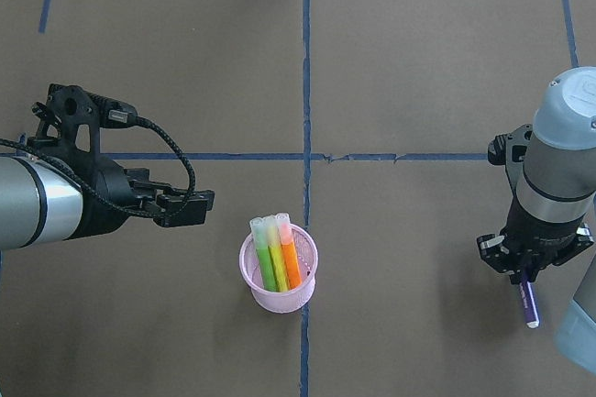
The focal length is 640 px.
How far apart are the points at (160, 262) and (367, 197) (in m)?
0.292
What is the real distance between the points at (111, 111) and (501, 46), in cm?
64.7
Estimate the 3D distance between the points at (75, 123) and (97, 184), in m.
0.055
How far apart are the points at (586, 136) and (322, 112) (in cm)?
45.4
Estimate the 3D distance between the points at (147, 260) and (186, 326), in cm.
10.6
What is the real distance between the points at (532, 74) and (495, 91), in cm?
6.2
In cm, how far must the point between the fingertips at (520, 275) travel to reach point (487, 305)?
5.9
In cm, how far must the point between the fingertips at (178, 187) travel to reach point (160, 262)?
16.2
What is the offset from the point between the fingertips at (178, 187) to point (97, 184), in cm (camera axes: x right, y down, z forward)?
-3.5, 0.9, -15.9
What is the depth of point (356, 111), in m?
0.928
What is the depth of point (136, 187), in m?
0.626
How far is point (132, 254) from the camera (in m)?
0.849
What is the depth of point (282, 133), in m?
0.908
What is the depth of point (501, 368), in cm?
79.6
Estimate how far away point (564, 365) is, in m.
0.797
